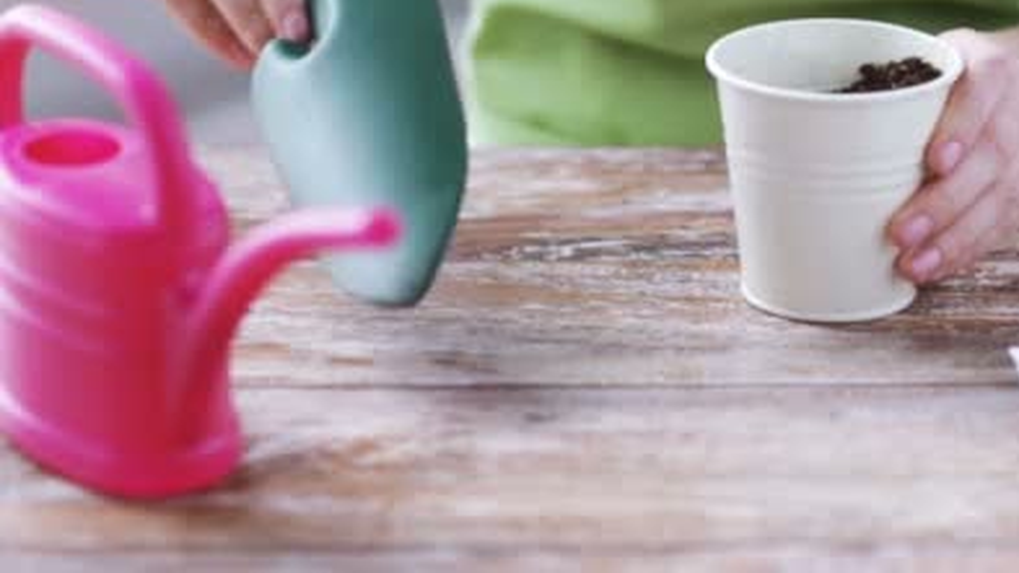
<question>Before the grasp: does the watering can spout fit within a 0.04 m grip aperture? Write 1 for yes and 0 for no.</question>
<answer>1</answer>
<question>I need the actual distance from the watering can spout seen at 257,276 to the white ceramic pot seen at 823,162, not the on-screen one. [m] Tell me briefly.</question>
<answer>Approximately 0.25 m.</answer>
<question>Give me the depth of the green garden trowel. [m] Tell me briefly.</question>
<answer>Its depth is about 1.21 m.</answer>
<question>The white ceramic pot seen at 823,162 — real length? [m] Tell me briefly.</question>
<answer>That's around 0.13 m.</answer>
